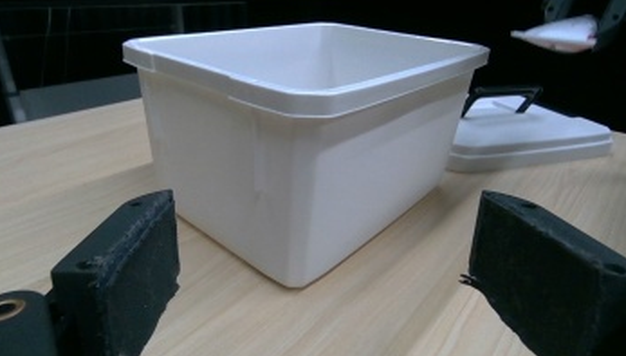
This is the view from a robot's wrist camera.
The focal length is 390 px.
(1) What distance separates the tub at <305, 140> from the camera? Give it in millimetres.
Solution: 196 millimeters
(2) between the tube at <560, 33> and point <574, 313> which is further from camera
Solution: the tube at <560, 33>
(3) So how far away from us is point <80, 37> in this picture? Give it in millimetres.
Solution: 1598 millimeters
(4) Tell which is farther away: point <110, 87> or point <296, 217>.
Solution: point <110, 87>
(5) What's the range from the camera to point <392, 333>? Give it in millimetres.
Solution: 224 millimeters
